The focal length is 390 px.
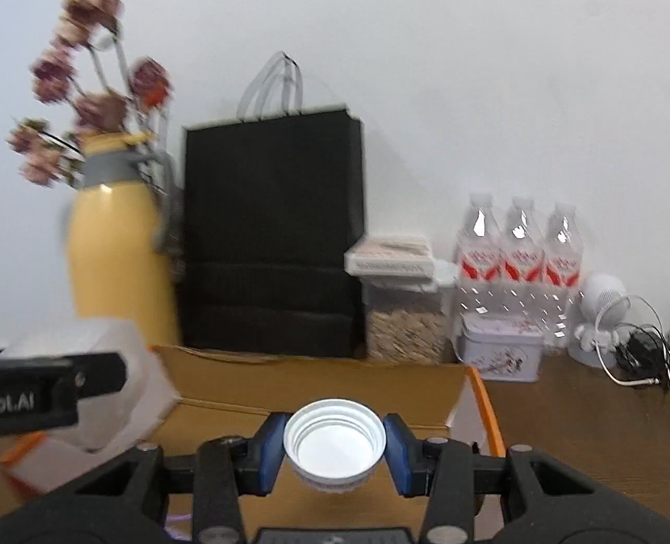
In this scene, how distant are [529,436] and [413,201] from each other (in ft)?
1.179

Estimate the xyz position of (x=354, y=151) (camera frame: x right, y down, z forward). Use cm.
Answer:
(2.4, -15.2, 47.3)

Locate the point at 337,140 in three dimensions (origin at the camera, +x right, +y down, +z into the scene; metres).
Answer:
(0.003, -0.158, 0.447)

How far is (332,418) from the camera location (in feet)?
0.445

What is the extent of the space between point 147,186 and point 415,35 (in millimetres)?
434

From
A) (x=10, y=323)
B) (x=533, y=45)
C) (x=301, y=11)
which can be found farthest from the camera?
(x=10, y=323)

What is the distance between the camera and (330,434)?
0.131 m

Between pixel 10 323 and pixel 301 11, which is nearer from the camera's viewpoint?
pixel 301 11

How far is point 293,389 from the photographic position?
14.23 inches

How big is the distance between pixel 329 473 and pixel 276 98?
22.61 inches

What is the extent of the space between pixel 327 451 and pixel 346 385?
22.8 centimetres

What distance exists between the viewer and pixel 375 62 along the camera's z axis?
0.523m

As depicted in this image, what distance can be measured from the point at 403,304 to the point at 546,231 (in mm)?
251

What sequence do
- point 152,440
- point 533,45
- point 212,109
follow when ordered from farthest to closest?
1. point 212,109
2. point 533,45
3. point 152,440

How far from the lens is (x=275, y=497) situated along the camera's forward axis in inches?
10.19

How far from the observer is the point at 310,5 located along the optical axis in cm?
52.0

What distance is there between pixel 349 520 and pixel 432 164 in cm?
47.0

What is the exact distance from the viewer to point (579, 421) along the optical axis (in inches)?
13.36

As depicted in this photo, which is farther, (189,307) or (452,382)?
(189,307)

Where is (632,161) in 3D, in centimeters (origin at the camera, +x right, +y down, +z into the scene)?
(45.1, -19.1, 45.3)

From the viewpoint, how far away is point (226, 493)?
6.4 cm

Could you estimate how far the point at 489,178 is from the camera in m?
0.523

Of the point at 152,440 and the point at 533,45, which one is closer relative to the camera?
the point at 152,440
